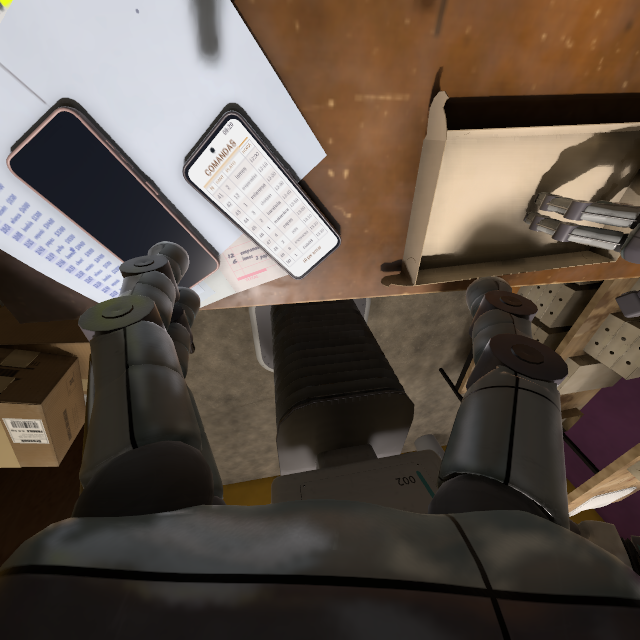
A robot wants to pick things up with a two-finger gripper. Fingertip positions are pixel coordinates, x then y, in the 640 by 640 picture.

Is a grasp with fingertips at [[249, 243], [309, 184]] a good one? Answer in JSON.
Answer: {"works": true}

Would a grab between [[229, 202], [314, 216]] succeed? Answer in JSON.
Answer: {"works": false, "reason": "too_narrow"}

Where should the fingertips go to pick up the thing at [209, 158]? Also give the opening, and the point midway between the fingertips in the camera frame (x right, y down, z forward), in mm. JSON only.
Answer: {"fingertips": [[243, 237], [302, 176]], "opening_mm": 90, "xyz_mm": [-51, -119, 276]}

